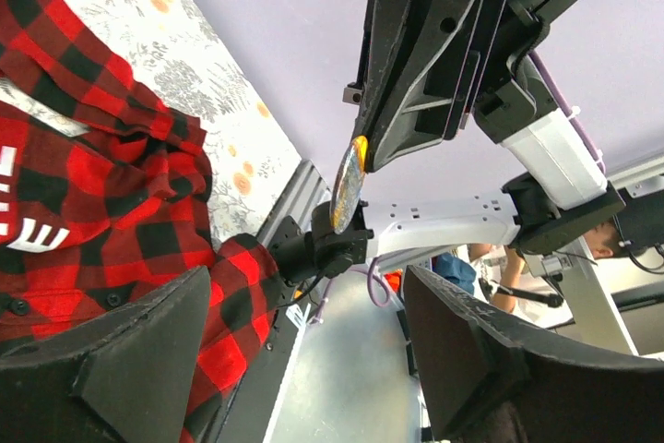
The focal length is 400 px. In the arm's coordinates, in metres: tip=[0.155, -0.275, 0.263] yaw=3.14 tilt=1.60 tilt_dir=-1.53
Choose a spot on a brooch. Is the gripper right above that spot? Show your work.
Brooch: pixel (348, 185)
Spot straight below the gripper: (10, 407)
Offset right in the image ≈ 0.001 m
Offset up in the image ≈ 0.039 m
Image right, in the arm's axes = (cos(yaw), sin(yaw)) = (cos(3.14), sin(3.14)) = (-1.000, 0.002)
Image up, in the arm's axes = (-sin(yaw), cos(yaw)) = (-0.002, -1.000)
Move = offset right · image right + offset up · image up = 0.001 · (-1.000, 0.002) + 0.039 · (-0.002, -1.000) = (-0.001, -0.039) m
Goal = tip + move = (0.155, -0.275) + (-0.001, -0.039) = (0.154, -0.314) m
Length of the move = √((-0.001)² + (-0.039)²) = 0.039 m
Lined up (within 0.02 m)? 0.039 ≥ 0.02, so no
